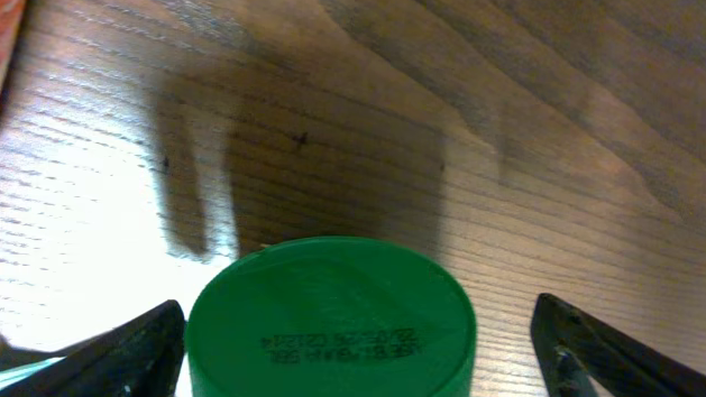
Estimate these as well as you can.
Query: Quick one: depth of point 37,168?
[A] 9.4 cm
[B] 14.8 cm
Result: A
Query: Point 158,182 and point 615,82: which is further from the camera?
[A] point 615,82
[B] point 158,182
Result: A
Query: Please report the distance between the lens and point 88,245.
[A] 2.6 cm
[B] 20.6 cm
[C] 5.2 cm
[D] 10.3 cm
Result: D
Query: Is it point 659,345 or point 164,381 that's farther from the camera?
[A] point 659,345
[B] point 164,381
Result: A
Query: Distance from point 158,182 to point 659,345?
[A] 23.6 cm
[B] 11.1 cm
Result: A
Query: depth of point 263,100
[A] 19.5 cm
[B] 38.0 cm
[C] 74.0 cm
[D] 10.0 cm
Result: D
Query: Point 615,82 to point 164,381, how far?
[A] 58.7 cm
[B] 24.9 cm
[C] 38.3 cm
[D] 16.2 cm
Result: D
